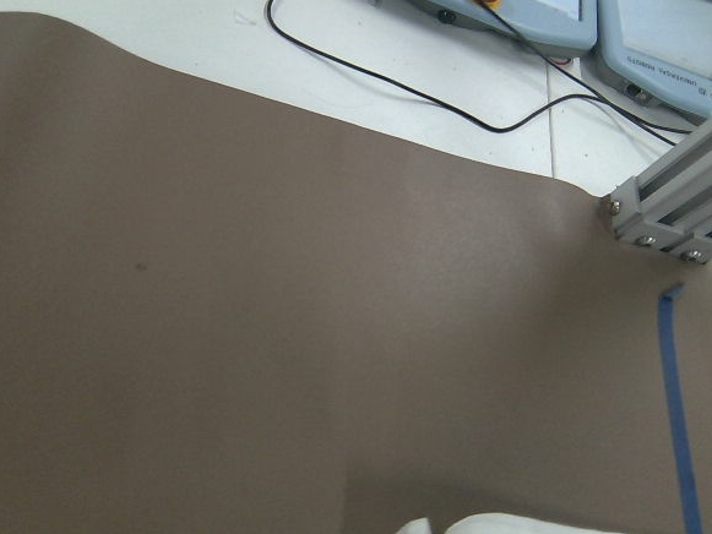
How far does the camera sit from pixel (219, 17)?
Roughly 469 millimetres from the viewpoint.
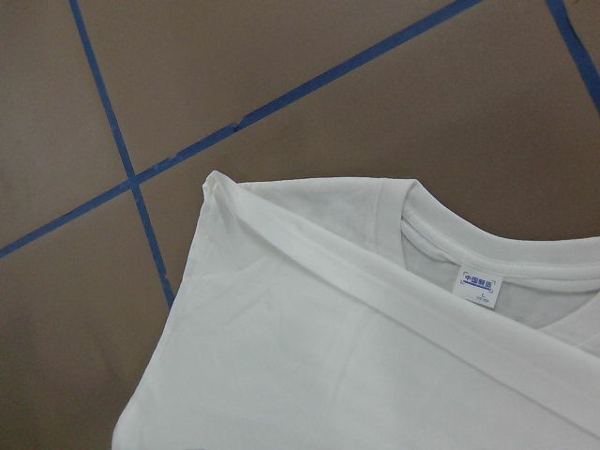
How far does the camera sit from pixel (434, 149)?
Roughly 336 millimetres from the viewpoint.
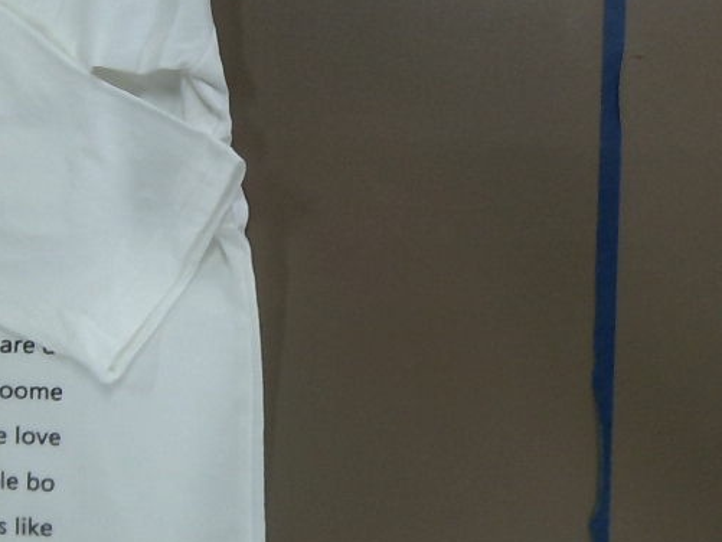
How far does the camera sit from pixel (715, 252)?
Roughly 303 millimetres from the viewpoint.
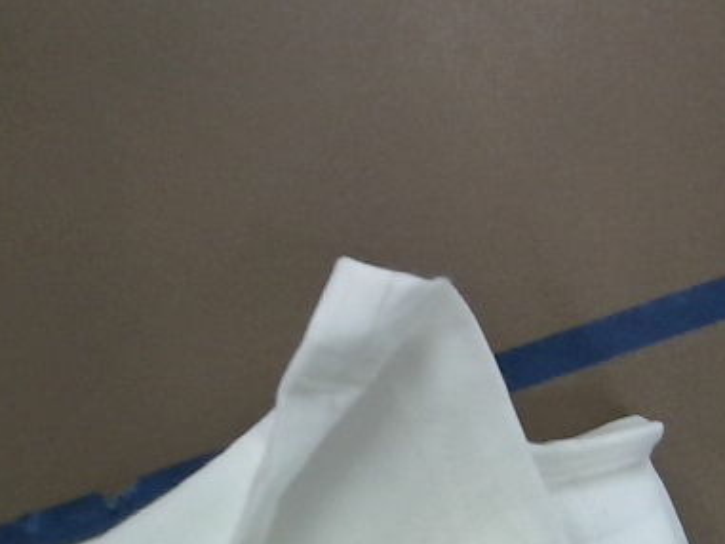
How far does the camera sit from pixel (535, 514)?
Roughly 186 millimetres from the viewpoint.
